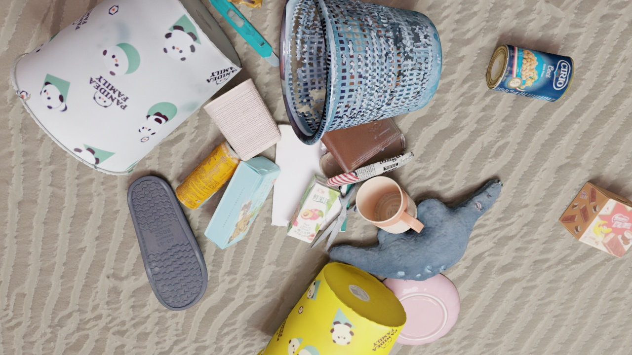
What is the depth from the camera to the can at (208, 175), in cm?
83.2
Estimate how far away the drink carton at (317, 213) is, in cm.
84.8
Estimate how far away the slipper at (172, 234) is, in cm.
88.6
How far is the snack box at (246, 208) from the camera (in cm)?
83.6
